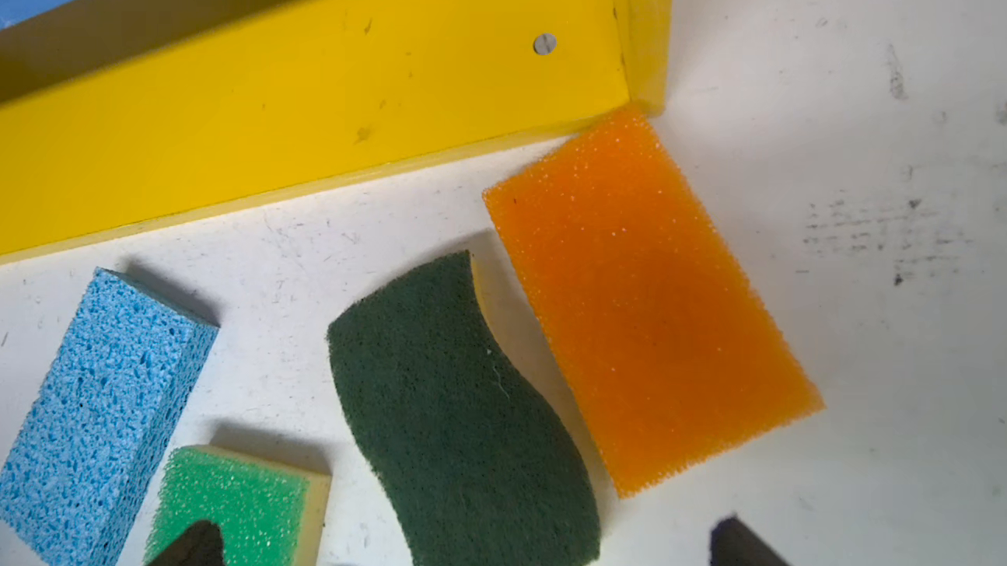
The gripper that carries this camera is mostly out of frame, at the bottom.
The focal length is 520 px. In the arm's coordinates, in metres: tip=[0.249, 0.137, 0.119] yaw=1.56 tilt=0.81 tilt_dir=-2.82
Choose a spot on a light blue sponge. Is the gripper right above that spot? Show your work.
Light blue sponge: at (99, 424)
Spot straight below the gripper: (546, 483)
Offset right in the picture ≈ -0.214 m
Offset up in the picture ≈ 0.016 m
Picture right, in the arm's axes = (cos(yaw), sin(yaw)) = (cos(1.56), sin(1.56)) = (0.011, 1.000)
Picture up, in the arm's axes = (-sin(yaw), cos(yaw)) = (-1.000, 0.011)
Move = offset right × picture right + offset up × picture up = -0.214 × (0.011, 1.000) + 0.016 × (-1.000, 0.011) = (-0.018, -0.214) m
Target = tip + move = (0.249, 0.137) + (-0.018, -0.214) = (0.231, -0.077) m
Distance to move = √((-0.018)² + (-0.214)²) = 0.215 m
Lined up (within 0.02 m)? 0.215 ≥ 0.02, so no
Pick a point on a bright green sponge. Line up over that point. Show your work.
Bright green sponge: at (260, 498)
Spot straight below the gripper: (546, 483)
Offset right in the picture ≈ -0.116 m
Offset up in the picture ≈ -0.010 m
Picture right, in the arm's axes = (cos(yaw), sin(yaw)) = (cos(1.56), sin(1.56)) = (0.011, 1.000)
Picture up, in the arm's axes = (-sin(yaw), cos(yaw)) = (-1.000, 0.011)
Move = offset right × picture right + offset up × picture up = -0.116 × (0.011, 1.000) + (-0.010) × (-1.000, 0.011) = (0.009, -0.116) m
Target = tip + move = (0.249, 0.137) + (0.009, -0.116) = (0.258, 0.021) m
Distance to move = √(0.009² + (-0.116)²) = 0.116 m
Lined up to begin with (within 0.02 m)? 0.116 ≥ 0.02, so no
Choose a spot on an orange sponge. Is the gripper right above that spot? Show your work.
Orange sponge: at (684, 375)
Spot straight below the gripper: (546, 483)
Offset right in the picture ≈ 0.046 m
Offset up in the picture ≈ 0.031 m
Picture right, in the arm's axes = (cos(yaw), sin(yaw)) = (cos(1.56), sin(1.56)) = (0.011, 1.000)
Picture up, in the arm's axes = (-sin(yaw), cos(yaw)) = (-1.000, 0.011)
Move = offset right × picture right + offset up × picture up = 0.046 × (0.011, 1.000) + 0.031 × (-1.000, 0.011) = (-0.030, 0.046) m
Target = tip + move = (0.249, 0.137) + (-0.030, 0.046) = (0.219, 0.183) m
Distance to move = √((-0.030)² + 0.046²) = 0.055 m
Lined up (within 0.02 m)? 0.055 ≥ 0.02, so no
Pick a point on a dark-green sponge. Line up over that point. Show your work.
Dark-green sponge: at (462, 437)
Spot straight below the gripper: (546, 483)
Offset right in the picture ≈ -0.029 m
Offset up in the picture ≈ 0.013 m
Picture right, in the arm's axes = (cos(yaw), sin(yaw)) = (cos(1.56), sin(1.56)) = (0.011, 1.000)
Picture up, in the arm's axes = (-sin(yaw), cos(yaw)) = (-1.000, 0.011)
Move = offset right × picture right + offset up × picture up = -0.029 × (0.011, 1.000) + 0.013 × (-1.000, 0.011) = (-0.013, -0.029) m
Target = tip + move = (0.249, 0.137) + (-0.013, -0.029) = (0.236, 0.108) m
Distance to move = √((-0.013)² + (-0.029)²) = 0.032 m
Lined up to begin with (within 0.02 m)? 0.032 ≥ 0.02, so no
